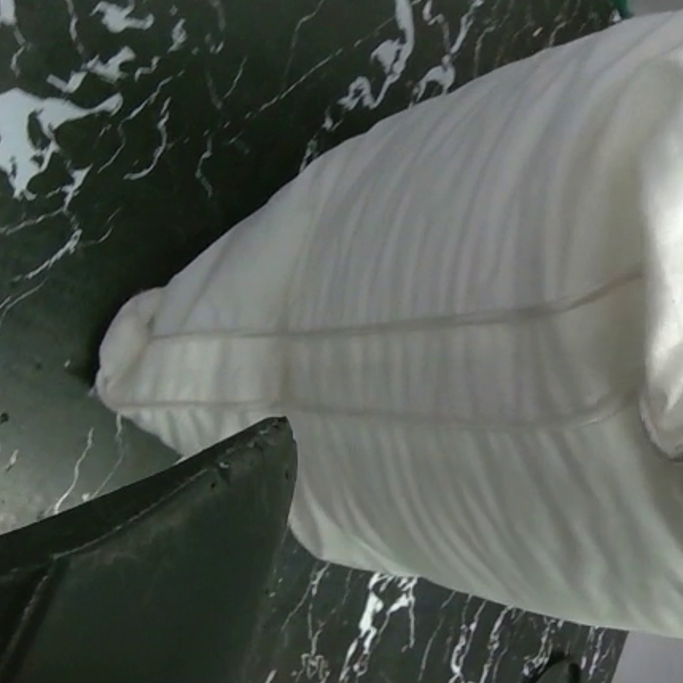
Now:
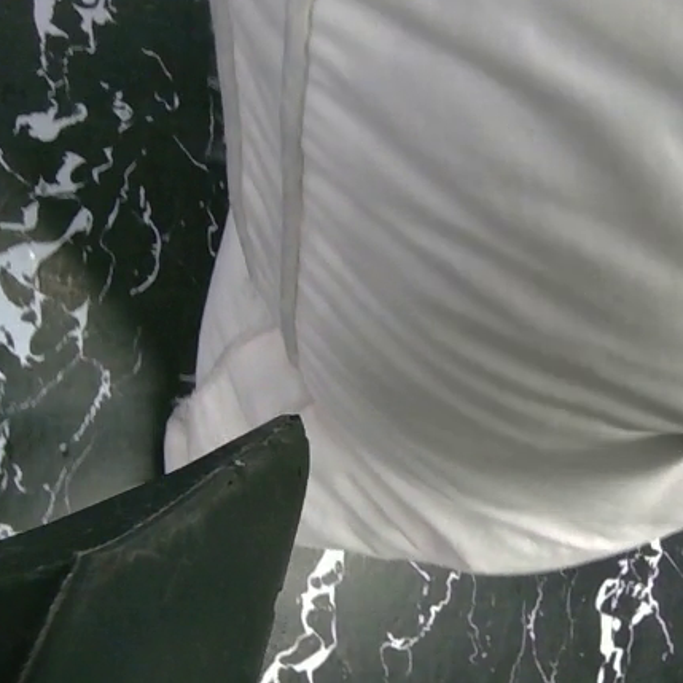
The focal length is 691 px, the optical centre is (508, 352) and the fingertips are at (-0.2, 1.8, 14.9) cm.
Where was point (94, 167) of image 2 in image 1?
[139, 67]
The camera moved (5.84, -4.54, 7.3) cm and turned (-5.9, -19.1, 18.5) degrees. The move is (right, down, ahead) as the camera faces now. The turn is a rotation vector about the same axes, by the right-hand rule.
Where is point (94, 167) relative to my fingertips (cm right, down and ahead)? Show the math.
In image 1: (139, 67)
Lens distortion: small
Without the rotation = (139, 67) rotated by (5.9, 19.1, -18.5) degrees = (315, 111)
Disparity in x = 315 - 94 = 221 px
Pixels from centre = 315 - 508 = -193 px
Depth = (focal length * move right - pixels from centre * move ahead) / disparity = (691 * 5.84 - (-193) * 7.3) / 221 = (4035.44 - (-1408.9)) / 221 = 5444.34 / 221 = 24.6 cm
Right of the camera: about -14.9 cm
Down from the camera: about -6.7 cm
Offset = (right, down, depth) - fingertips = (-14.9, -6.7, 24.6) - (-0.2, 1.8, 14.9) = (-14.7, -8.5, 9.7) cm
Would the fingertips close on that exact spot? no
